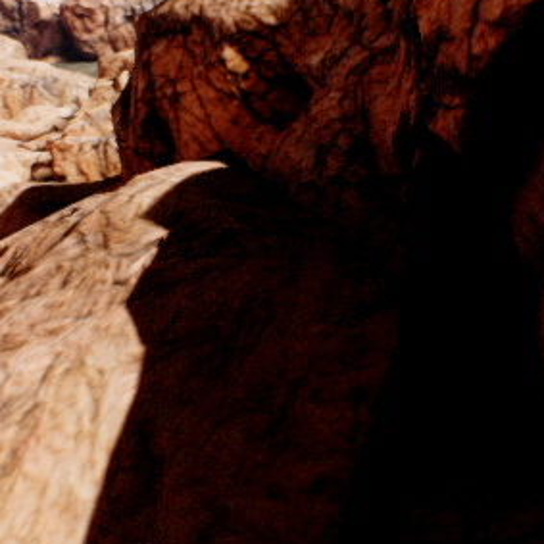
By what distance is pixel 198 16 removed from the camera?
1868cm

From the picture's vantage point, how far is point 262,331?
10.2 metres

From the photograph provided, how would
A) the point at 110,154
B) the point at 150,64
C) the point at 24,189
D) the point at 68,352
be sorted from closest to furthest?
the point at 68,352
the point at 150,64
the point at 24,189
the point at 110,154

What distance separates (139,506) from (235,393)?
6.28 ft

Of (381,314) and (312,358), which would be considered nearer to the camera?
(312,358)

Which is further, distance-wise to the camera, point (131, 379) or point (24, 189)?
point (24, 189)

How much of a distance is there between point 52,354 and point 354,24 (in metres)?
10.5

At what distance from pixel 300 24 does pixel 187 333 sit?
1022cm

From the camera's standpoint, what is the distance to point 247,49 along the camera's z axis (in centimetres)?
1750

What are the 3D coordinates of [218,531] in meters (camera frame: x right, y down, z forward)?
(-0.61, 3.31, 8.54)

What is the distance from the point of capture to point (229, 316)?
1077 centimetres

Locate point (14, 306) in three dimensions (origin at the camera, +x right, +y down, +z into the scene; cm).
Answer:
(-493, 58, 1322)

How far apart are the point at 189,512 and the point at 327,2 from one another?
1310 centimetres

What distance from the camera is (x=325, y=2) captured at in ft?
53.0

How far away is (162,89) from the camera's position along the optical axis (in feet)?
65.2

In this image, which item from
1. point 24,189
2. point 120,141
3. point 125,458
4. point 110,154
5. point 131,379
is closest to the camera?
point 125,458

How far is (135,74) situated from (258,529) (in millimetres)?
17193

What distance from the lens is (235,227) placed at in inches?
500

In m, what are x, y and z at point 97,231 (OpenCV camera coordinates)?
(-3.75, -0.99, 14.40)

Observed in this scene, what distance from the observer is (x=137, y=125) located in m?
21.4

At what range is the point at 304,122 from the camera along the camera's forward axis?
52.3 feet

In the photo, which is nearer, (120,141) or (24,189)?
(120,141)

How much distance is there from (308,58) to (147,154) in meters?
7.30
